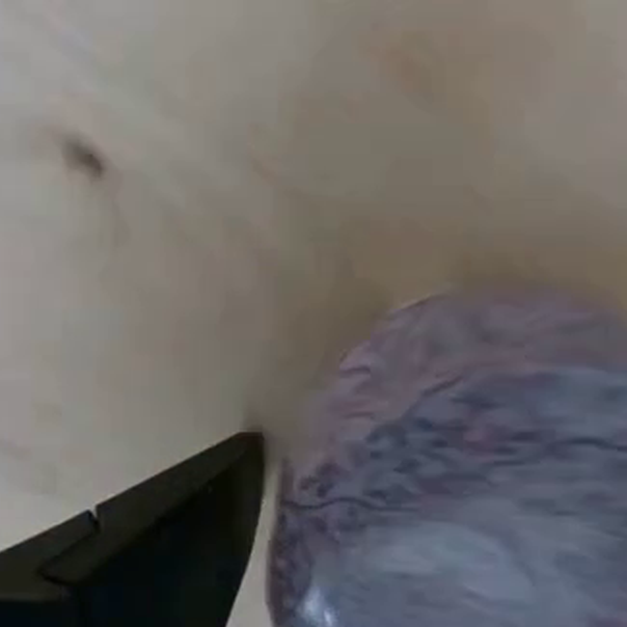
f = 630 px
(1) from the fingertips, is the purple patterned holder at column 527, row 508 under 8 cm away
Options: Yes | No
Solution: Yes
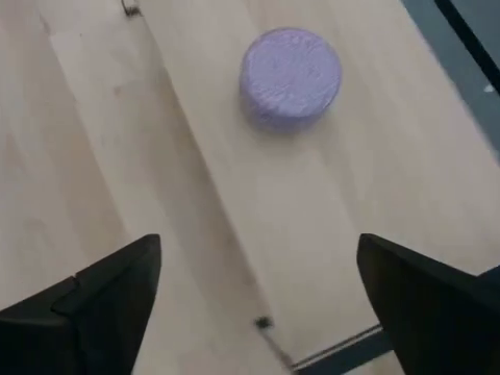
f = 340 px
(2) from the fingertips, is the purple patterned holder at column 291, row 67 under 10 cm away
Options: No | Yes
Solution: No
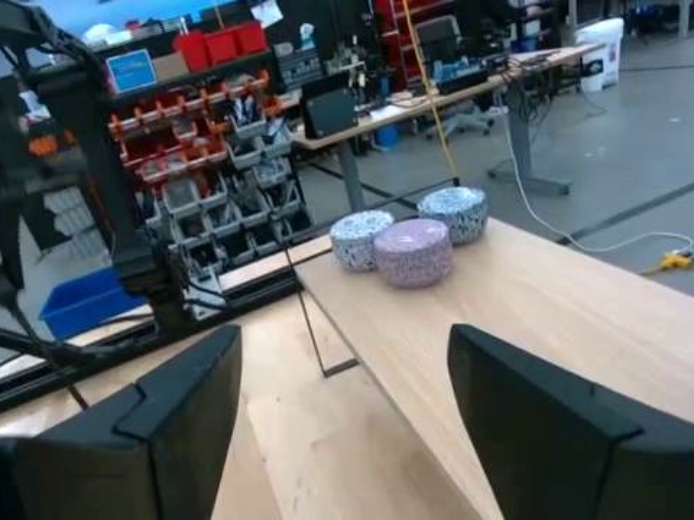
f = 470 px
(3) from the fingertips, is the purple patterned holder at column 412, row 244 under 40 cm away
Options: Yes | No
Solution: Yes
